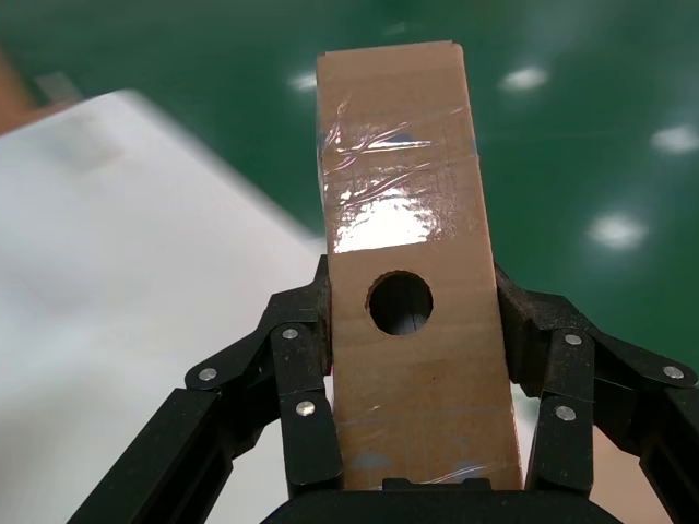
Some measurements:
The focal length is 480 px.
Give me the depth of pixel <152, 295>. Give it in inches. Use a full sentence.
The picture puts pixel <152, 295> at a depth of 22 inches.
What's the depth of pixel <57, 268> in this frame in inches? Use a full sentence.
From the lens, pixel <57, 268> is about 23 inches away.
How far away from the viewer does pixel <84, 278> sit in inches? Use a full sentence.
The picture puts pixel <84, 278> at a depth of 23 inches.
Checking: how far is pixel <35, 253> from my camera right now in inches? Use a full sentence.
The camera sees pixel <35, 253> at a depth of 24 inches.
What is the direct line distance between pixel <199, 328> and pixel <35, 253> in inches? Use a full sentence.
From pixel <199, 328> to pixel <35, 253> it is 9 inches.
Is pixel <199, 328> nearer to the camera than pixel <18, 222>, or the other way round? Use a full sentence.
Of the two, pixel <18, 222> and pixel <199, 328>, the one nearest the camera is pixel <199, 328>.
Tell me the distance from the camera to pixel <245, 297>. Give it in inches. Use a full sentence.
The distance between the lens and pixel <245, 297> is 22 inches.
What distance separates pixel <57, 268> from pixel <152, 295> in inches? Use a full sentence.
Going straight from pixel <57, 268> to pixel <152, 295> covers 5 inches.
